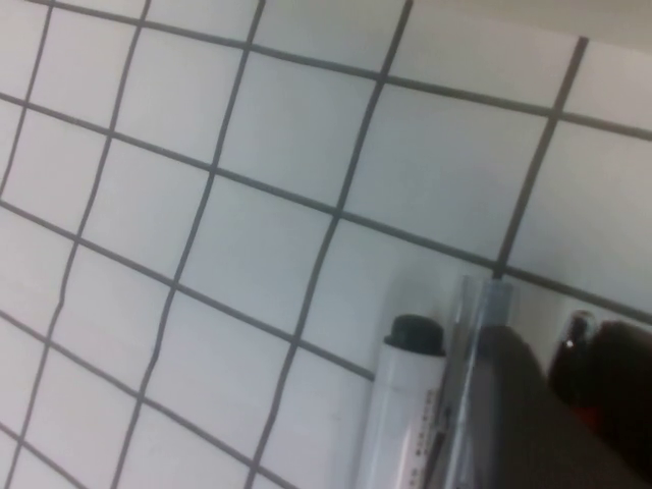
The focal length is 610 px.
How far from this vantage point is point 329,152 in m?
0.188

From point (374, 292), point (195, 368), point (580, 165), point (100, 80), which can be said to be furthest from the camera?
point (100, 80)

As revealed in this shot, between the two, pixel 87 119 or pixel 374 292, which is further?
pixel 87 119

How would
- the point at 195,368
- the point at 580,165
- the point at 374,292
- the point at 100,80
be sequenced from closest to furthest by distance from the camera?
the point at 580,165 < the point at 374,292 < the point at 195,368 < the point at 100,80

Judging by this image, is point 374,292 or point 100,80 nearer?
point 374,292

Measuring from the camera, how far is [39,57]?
24.8cm

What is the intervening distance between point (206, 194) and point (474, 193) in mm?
91

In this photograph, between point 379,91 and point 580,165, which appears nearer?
point 580,165

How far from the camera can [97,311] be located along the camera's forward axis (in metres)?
0.227

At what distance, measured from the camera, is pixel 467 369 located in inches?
6.31

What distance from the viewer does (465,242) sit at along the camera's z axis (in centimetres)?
16.7

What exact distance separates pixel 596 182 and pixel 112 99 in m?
0.168

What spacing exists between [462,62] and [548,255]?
0.058 meters

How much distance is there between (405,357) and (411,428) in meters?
0.018

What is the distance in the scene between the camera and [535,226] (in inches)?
6.24

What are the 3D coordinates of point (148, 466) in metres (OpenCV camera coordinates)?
(-0.058, 0.073, 0.211)

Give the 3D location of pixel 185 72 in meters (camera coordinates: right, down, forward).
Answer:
(-0.046, -0.062, 0.215)

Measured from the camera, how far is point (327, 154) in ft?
0.618

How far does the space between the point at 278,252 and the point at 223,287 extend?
0.024m

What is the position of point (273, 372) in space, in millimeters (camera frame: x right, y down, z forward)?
(-14, 38, 192)

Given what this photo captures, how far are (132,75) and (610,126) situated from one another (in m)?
0.160

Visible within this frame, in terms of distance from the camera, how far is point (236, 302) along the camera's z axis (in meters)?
0.200

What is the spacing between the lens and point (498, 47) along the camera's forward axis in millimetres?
167
